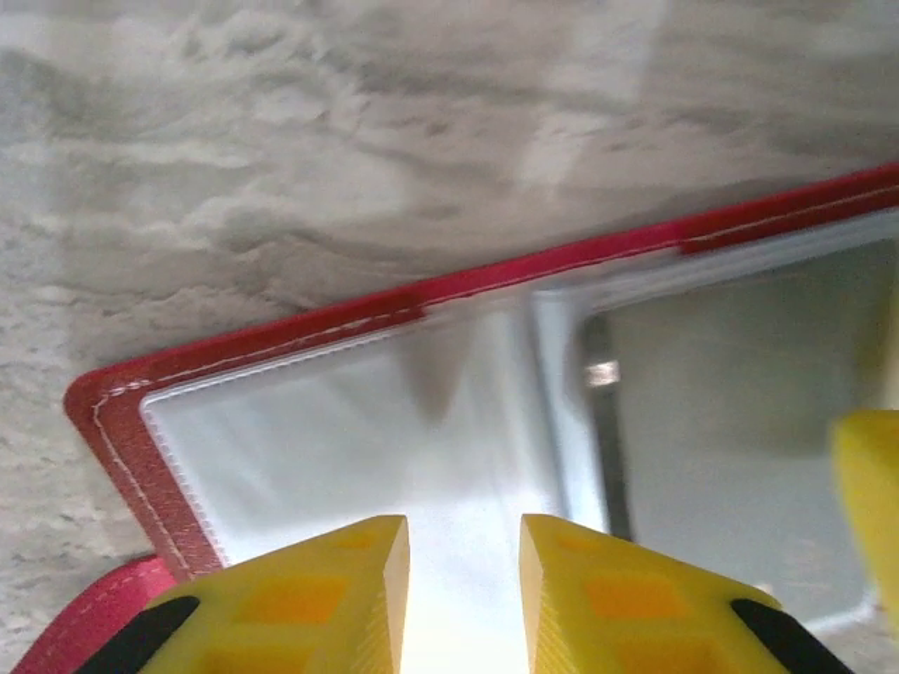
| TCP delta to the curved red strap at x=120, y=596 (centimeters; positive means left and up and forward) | 6.7, -1.9, 0.4 |
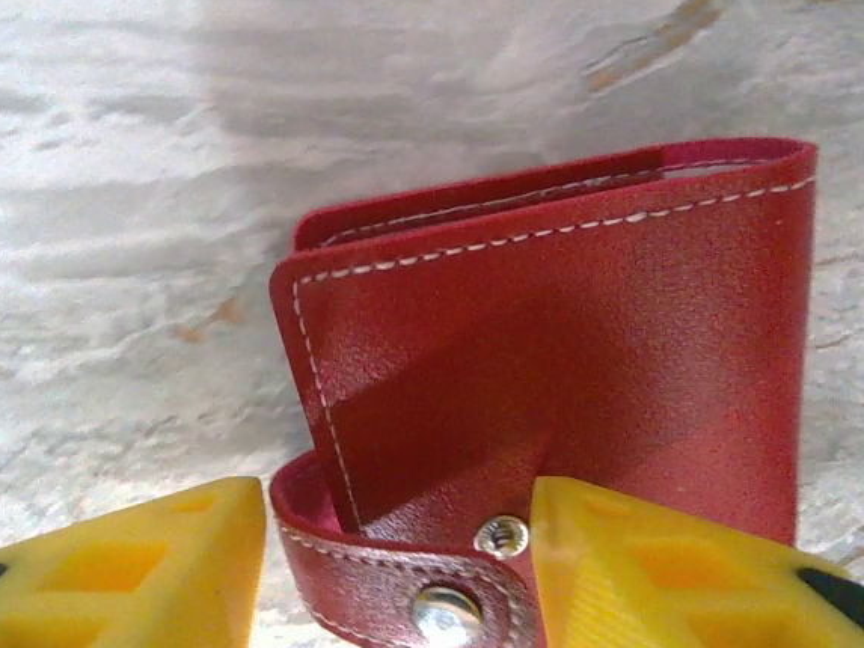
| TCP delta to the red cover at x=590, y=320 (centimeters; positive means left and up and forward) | -2.6, 3.3, 0.1 |
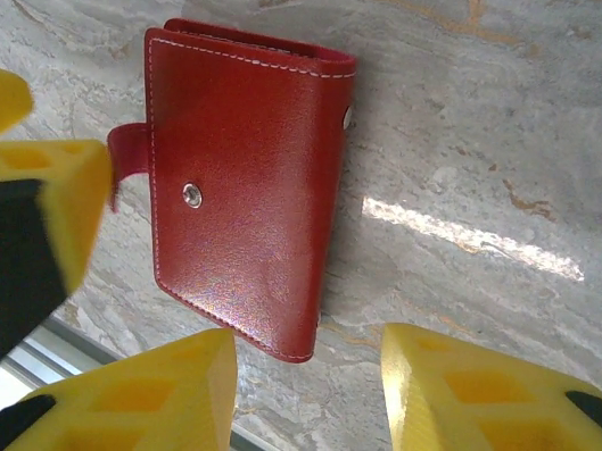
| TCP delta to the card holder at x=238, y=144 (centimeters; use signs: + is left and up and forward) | 2.1, 2.3, 5.9 |
